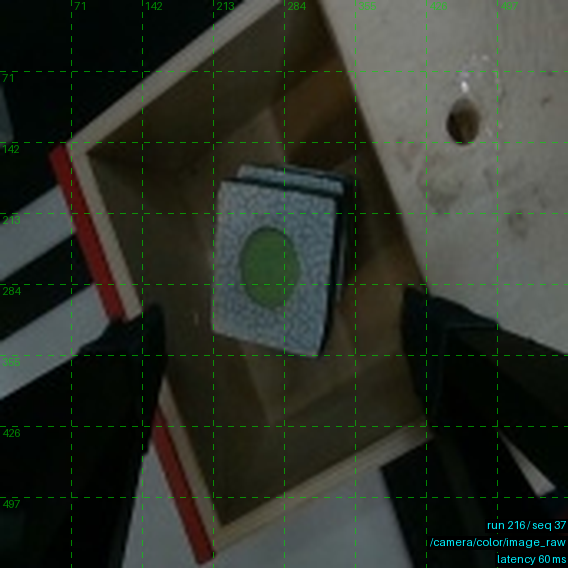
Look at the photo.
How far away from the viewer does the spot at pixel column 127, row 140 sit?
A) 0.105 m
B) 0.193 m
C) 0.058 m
B
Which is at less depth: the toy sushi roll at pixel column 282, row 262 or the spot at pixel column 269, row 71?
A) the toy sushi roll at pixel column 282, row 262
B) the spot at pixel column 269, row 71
A
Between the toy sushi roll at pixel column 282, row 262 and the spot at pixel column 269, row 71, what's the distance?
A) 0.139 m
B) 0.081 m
B
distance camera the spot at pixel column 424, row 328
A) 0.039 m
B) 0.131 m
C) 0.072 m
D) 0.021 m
B
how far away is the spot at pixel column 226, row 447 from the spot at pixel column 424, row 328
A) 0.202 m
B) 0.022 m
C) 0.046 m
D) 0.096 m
D
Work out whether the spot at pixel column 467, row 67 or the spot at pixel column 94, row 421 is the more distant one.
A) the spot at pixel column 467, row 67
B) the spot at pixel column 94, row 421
A
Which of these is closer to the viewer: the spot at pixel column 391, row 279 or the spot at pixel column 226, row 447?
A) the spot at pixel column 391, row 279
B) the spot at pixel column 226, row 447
B
